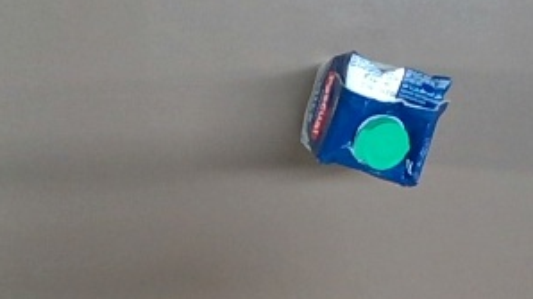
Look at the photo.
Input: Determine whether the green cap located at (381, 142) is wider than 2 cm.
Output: Yes
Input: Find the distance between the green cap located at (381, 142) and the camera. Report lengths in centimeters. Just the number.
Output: 41.8
